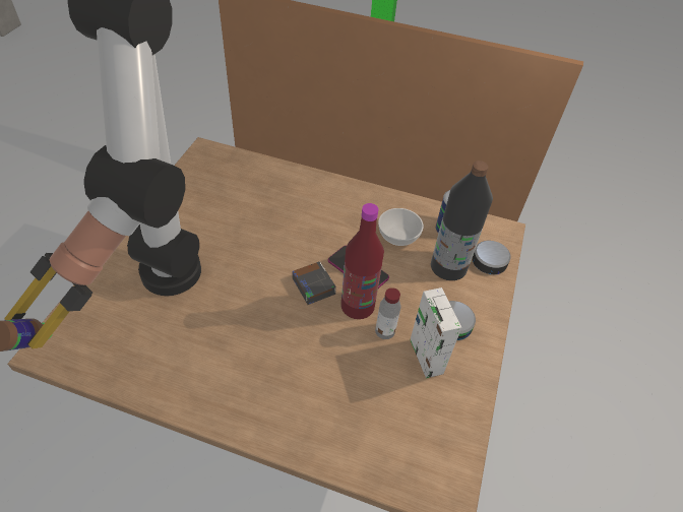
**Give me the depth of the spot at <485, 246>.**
~133.1 centimeters

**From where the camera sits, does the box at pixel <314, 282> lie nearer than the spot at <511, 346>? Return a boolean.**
true

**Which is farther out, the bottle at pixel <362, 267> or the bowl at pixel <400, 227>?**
the bowl

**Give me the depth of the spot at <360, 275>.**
~110.3 centimeters

